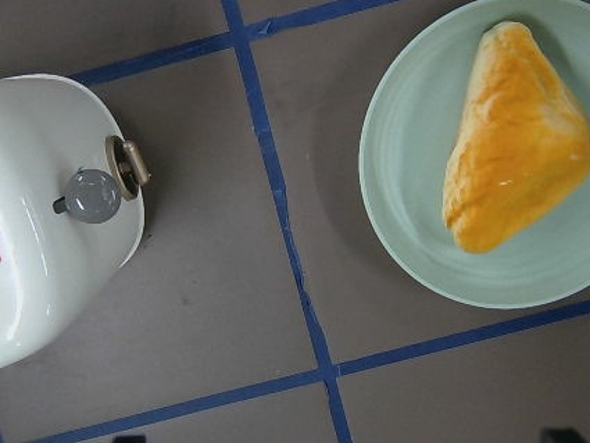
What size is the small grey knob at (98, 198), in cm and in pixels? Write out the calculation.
Real span ~ 2.5 cm
Edges: (65, 186), (118, 206)
Span in pixels = sqrt((118 - 65)**2 + (206 - 186)**2) = 57 px
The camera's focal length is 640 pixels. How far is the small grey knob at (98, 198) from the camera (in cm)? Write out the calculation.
Depth = focal length * real span / span in pixels = 640 * 2.5 / 57 = 28.1 cm
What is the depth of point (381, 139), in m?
0.403
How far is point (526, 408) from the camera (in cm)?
46.6
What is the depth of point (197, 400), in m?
0.460
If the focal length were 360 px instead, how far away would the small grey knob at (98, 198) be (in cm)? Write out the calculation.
Depth = focal length * real span / span in pixels = 360 * 2.5 / 57 = 15.8 cm
